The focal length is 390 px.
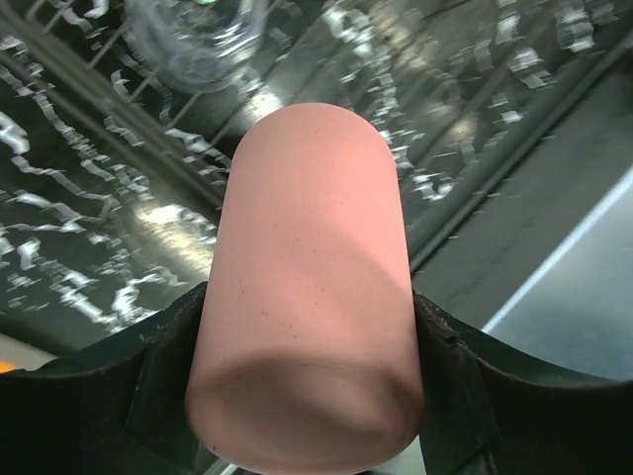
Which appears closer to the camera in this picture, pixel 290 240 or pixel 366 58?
pixel 290 240

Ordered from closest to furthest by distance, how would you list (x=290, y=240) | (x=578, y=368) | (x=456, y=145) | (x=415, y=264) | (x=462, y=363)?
(x=462, y=363), (x=290, y=240), (x=456, y=145), (x=415, y=264), (x=578, y=368)

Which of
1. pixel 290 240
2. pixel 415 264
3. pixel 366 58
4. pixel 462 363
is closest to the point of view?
pixel 462 363

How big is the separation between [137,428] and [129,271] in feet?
0.906

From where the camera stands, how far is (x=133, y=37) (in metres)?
0.275

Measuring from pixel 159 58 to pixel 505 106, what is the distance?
321mm

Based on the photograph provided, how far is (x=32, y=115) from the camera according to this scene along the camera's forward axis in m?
0.270

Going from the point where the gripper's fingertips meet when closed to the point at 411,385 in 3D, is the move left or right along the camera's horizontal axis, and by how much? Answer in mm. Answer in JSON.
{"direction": "right", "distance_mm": 24}

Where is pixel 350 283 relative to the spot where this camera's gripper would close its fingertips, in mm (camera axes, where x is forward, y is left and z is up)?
(-52, -10, 9)

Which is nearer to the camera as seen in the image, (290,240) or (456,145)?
(290,240)

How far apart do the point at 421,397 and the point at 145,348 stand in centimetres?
6.5

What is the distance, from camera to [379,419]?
92 mm

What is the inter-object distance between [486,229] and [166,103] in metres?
0.331

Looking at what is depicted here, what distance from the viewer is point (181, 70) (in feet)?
0.952

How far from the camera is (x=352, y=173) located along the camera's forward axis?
0.133m

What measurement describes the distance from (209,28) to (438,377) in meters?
0.296

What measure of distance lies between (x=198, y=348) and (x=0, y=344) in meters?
0.293

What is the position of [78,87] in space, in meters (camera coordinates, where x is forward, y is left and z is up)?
(0.274, 0.172, 0.110)

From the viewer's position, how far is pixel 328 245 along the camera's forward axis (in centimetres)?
10.4

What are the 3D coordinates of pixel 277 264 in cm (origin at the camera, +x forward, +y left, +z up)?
(9.9, 1.0, -0.6)

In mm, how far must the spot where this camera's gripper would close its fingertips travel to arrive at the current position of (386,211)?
43

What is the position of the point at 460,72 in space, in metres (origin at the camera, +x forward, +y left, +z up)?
(0.358, -0.133, 0.157)

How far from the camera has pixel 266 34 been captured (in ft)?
0.986

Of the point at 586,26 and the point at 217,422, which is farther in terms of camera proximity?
the point at 586,26

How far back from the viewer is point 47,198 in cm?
28.6

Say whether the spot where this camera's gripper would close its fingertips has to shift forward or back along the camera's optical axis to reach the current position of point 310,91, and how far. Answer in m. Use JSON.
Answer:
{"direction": "forward", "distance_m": 0.173}

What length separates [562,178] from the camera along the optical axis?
0.422 metres
